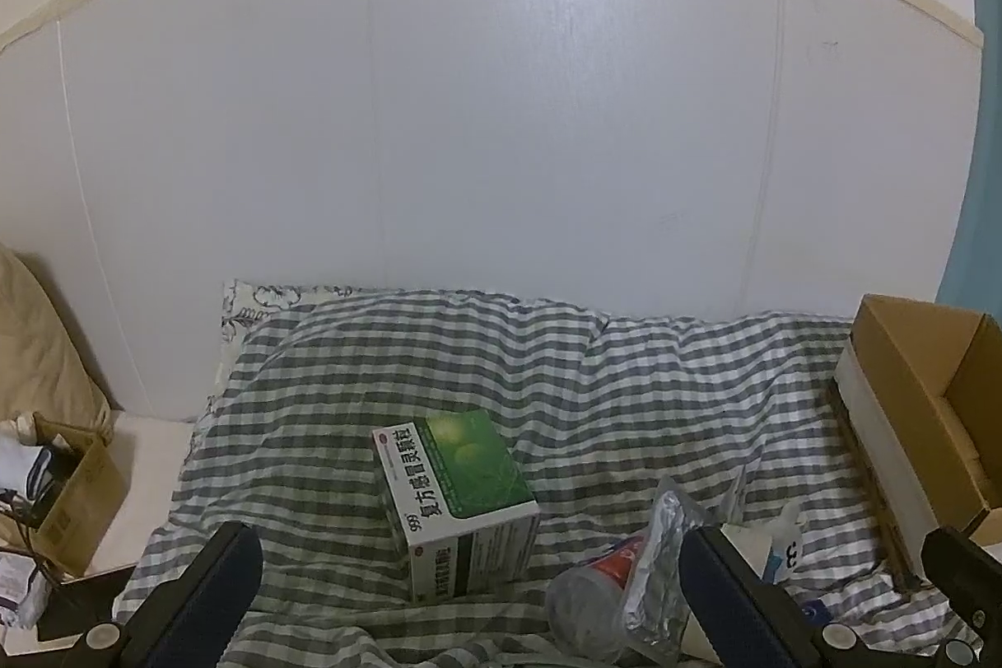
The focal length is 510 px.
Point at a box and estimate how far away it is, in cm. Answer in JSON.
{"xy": [463, 513], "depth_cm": 26.0}
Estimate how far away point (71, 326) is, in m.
0.561
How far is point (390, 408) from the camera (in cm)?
37.4
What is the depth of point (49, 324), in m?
0.478
